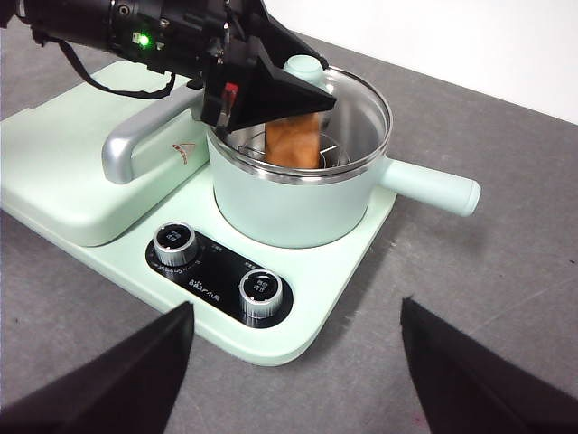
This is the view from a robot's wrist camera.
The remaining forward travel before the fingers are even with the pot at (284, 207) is 0.194 meters.
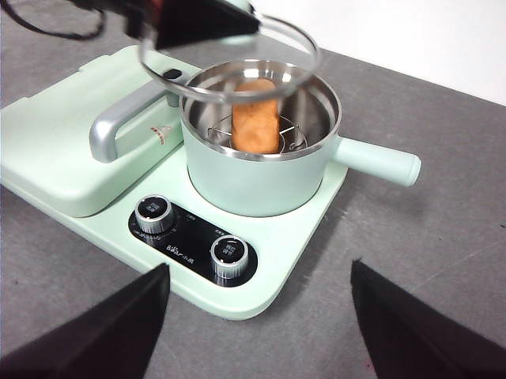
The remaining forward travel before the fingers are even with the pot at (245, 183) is 0.196 meters.
